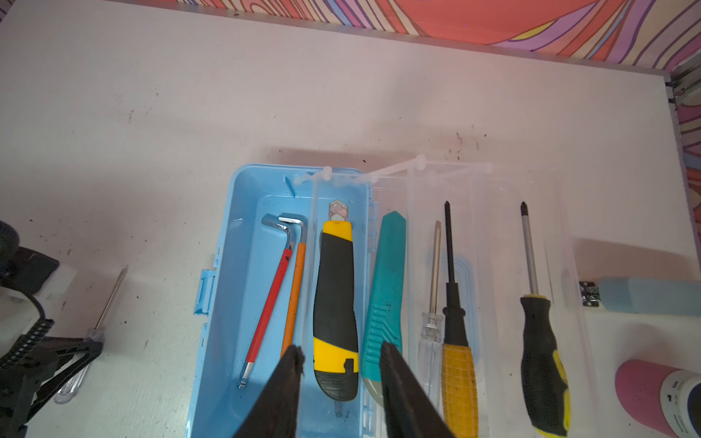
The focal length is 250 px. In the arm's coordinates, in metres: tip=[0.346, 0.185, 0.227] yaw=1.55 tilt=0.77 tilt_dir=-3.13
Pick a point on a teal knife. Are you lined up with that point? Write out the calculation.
Teal knife: pixel (384, 288)
Going straight down, the gripper lands at: (338, 326)
Gap right in the image ≈ 0.041 m
Gap up in the image ≈ 0.030 m
Image right, in the arm's axes = (cos(yaw), sin(yaw)) = (cos(1.55), sin(1.55)) = (0.021, 1.000)
Image up, in the arm's axes = (-sin(yaw), cos(yaw)) = (-1.000, 0.021)
Move = gap right · image right + gap up · image up = 0.041 · (0.021, 1.000) + 0.030 · (-1.000, 0.021) = (-0.029, 0.042) m
Goal = tip + move = (0.346, 0.185) + (-0.029, 0.042) = (0.317, 0.227) m
Length of the move = √((-0.029)² + 0.042²) = 0.051 m
Lined up (within 0.02 m)? 0.051 ≥ 0.02, so no
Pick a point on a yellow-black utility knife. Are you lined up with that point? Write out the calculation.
Yellow-black utility knife: pixel (336, 303)
Going straight down, the gripper lands at: (338, 326)
Gap right in the image ≈ -0.002 m
Gap up in the image ≈ 0.018 m
Image right, in the arm's axes = (cos(yaw), sin(yaw)) = (cos(1.55), sin(1.55)) = (0.021, 1.000)
Image up, in the arm's axes = (-sin(yaw), cos(yaw)) = (-1.000, 0.021)
Move = gap right · image right + gap up · image up = -0.002 · (0.021, 1.000) + 0.018 · (-1.000, 0.021) = (-0.018, -0.002) m
Goal = tip + move = (0.346, 0.185) + (-0.018, -0.002) = (0.328, 0.183) m
Length of the move = √((-0.018)² + (-0.002)²) = 0.018 m
Lined up (within 0.02 m)? 0.018 < 0.02, so yes
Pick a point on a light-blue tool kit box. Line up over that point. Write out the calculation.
Light-blue tool kit box: pixel (247, 265)
Going straight down, the gripper lands at: (338, 326)
Gap right in the image ≈ -0.117 m
Gap up in the image ≈ 0.061 m
Image right, in the arm's axes = (cos(yaw), sin(yaw)) = (cos(1.55), sin(1.55)) = (0.021, 1.000)
Image up, in the arm's axes = (-sin(yaw), cos(yaw)) = (-1.000, 0.021)
Move = gap right · image right + gap up · image up = -0.117 · (0.021, 1.000) + 0.061 · (-1.000, 0.021) = (-0.063, -0.116) m
Goal = tip + move = (0.346, 0.185) + (-0.063, -0.116) = (0.283, 0.069) m
Length of the move = √((-0.063)² + (-0.116)²) = 0.132 m
Lined up before the move (within 0.02 m)? 0.132 ≥ 0.02, so no
